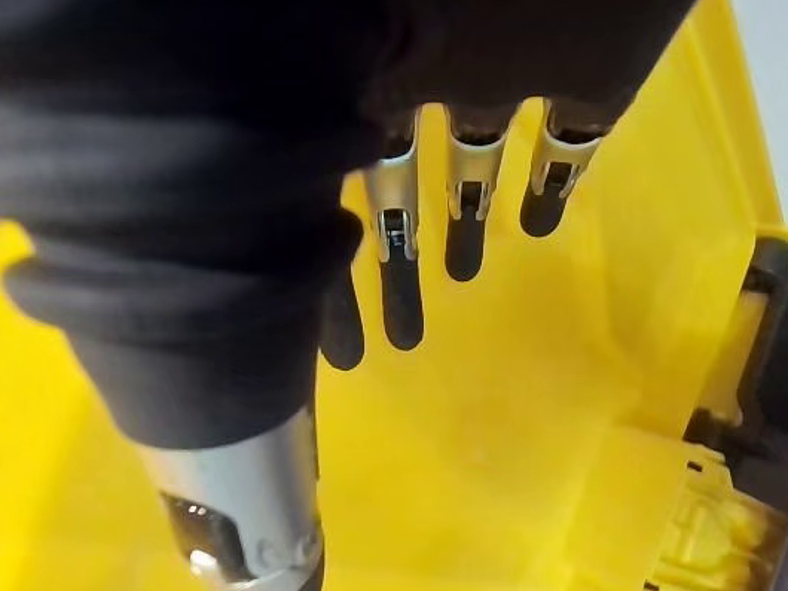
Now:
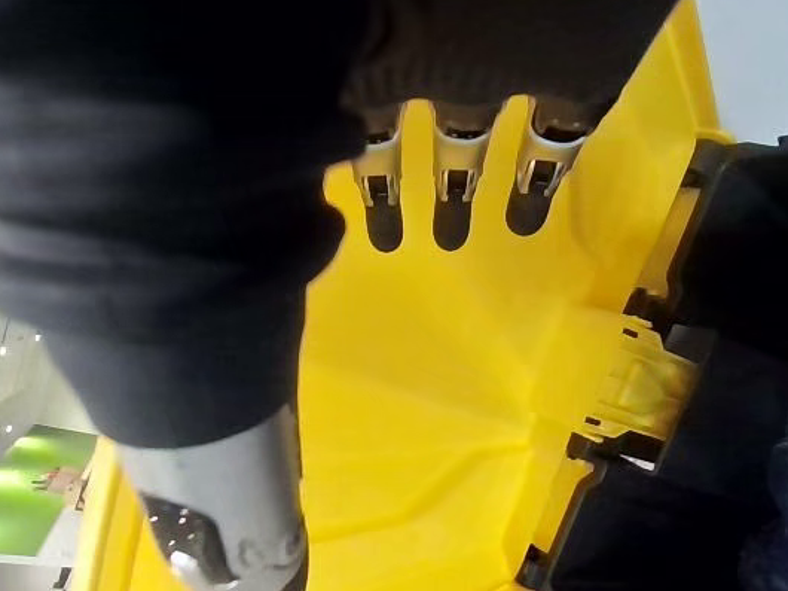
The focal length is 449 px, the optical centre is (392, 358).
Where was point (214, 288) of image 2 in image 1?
on the gripper
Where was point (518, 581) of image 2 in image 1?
out of view
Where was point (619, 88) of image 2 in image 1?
on the gripper
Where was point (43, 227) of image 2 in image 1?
on the gripper
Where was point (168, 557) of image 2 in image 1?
on the gripper
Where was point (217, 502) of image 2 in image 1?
on the gripper
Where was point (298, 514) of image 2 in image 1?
on the gripper
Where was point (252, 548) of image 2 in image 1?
on the gripper
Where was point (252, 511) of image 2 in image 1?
on the gripper
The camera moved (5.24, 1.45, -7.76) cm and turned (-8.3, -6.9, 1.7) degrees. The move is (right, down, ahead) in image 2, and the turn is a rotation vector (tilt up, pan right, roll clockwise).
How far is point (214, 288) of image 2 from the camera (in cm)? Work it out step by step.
Match in image 1: it moves with the camera, so can't triangulate
Depth by eye ≈ 4.8 cm
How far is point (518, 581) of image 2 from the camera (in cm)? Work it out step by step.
Match in image 1: out of view, so can't triangulate
Depth by eye ≈ 27.2 cm
